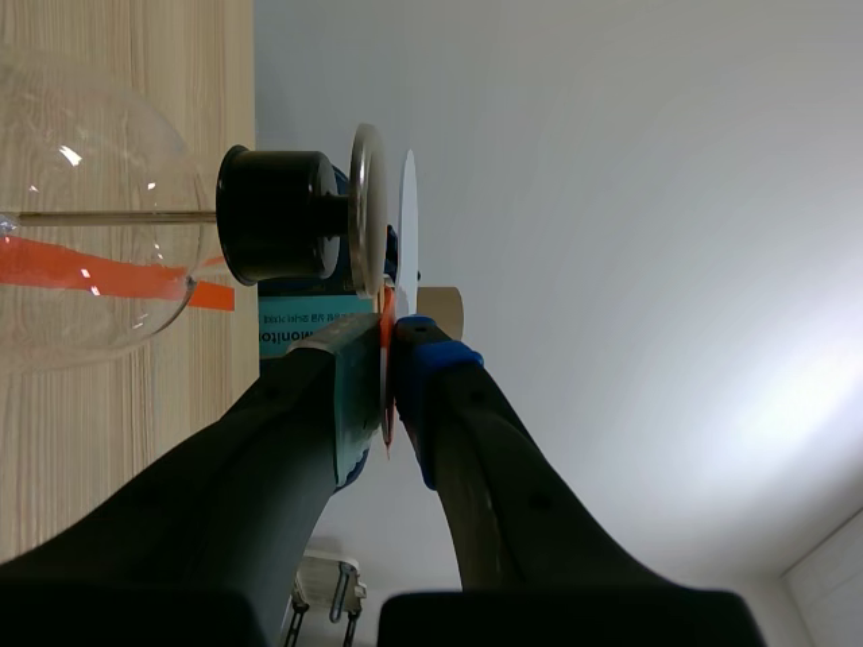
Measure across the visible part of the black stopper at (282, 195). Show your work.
Physical size ~ 3.4 cm
Edge pixels: (277, 276), (286, 152)
Size in the image = sqrt((286 - 277)**2 + (276 - 152)**2) = 124 px
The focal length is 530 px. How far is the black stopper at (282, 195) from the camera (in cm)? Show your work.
Depth = focal length * physical size / size in the image = 530 * 3.4 / 124 = 14.5 cm
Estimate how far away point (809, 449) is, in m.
1.577
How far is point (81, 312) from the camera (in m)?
0.247
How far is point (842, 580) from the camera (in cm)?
192.2
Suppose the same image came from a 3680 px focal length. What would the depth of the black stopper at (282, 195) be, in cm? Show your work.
Depth = focal length * physical size / size in the image = 3680 * 3.4 / 124 = 100.9 cm
